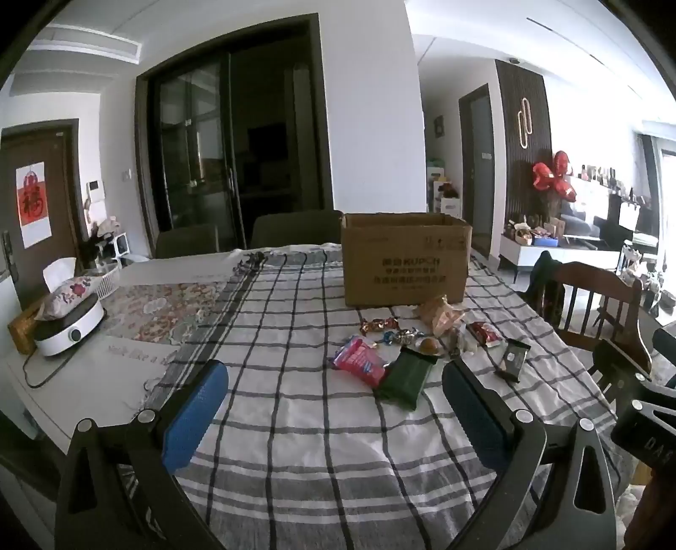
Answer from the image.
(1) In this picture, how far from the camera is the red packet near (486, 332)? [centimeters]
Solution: 34.8 cm
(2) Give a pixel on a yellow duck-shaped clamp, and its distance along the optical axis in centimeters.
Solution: not found
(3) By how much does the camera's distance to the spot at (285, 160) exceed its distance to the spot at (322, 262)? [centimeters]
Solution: 92.4 cm
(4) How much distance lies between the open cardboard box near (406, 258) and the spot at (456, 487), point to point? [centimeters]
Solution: 35.5 cm
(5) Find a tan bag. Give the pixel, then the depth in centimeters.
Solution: (440, 313), 39.1 cm
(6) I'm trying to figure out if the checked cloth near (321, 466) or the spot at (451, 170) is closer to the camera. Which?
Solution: the checked cloth near (321, 466)
